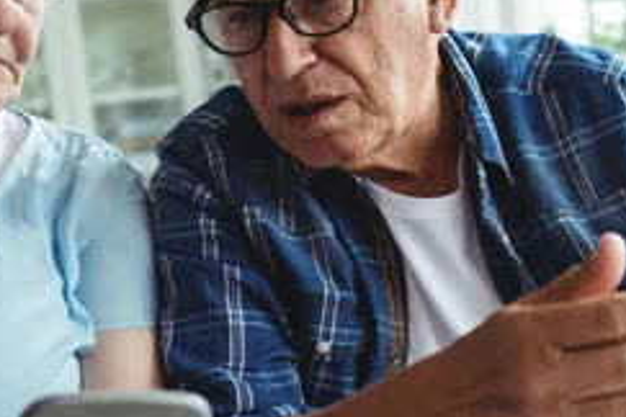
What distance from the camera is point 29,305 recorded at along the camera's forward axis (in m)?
1.39

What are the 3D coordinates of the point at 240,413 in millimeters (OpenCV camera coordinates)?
(-64, 181, 1283)

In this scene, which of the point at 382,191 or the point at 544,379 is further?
the point at 382,191

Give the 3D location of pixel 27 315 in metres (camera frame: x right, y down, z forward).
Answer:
(-0.28, 0.10, 1.39)

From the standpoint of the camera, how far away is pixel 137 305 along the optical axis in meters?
1.42

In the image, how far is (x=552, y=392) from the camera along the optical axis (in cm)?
106

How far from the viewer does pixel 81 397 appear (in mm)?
906

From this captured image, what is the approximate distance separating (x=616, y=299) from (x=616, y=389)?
0.07m

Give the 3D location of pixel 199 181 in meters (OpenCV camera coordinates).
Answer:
(-0.11, -0.03, 1.45)

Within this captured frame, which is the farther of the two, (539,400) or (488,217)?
(488,217)

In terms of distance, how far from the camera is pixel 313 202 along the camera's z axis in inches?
56.8

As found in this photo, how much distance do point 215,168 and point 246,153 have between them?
0.04m

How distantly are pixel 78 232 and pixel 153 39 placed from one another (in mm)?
3545

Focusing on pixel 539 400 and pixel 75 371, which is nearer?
pixel 539 400

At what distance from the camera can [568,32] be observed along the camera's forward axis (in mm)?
4187

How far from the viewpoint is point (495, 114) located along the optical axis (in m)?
1.50

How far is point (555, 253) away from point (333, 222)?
216mm

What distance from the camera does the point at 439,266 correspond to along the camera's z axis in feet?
4.78

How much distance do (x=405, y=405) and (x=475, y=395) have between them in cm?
6

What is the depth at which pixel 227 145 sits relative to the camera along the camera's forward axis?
1.49 meters

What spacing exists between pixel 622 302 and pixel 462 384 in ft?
0.46
